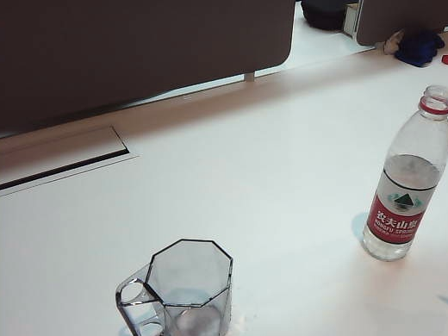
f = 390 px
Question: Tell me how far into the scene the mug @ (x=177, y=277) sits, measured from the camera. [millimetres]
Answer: The mug @ (x=177, y=277) sits about 409 millimetres away.

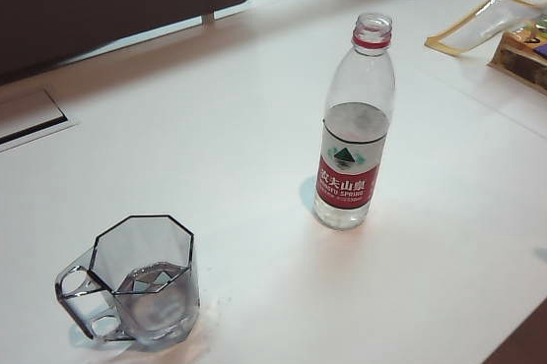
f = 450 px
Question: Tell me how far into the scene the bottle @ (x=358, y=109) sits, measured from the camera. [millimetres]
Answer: The bottle @ (x=358, y=109) sits about 397 millimetres away.

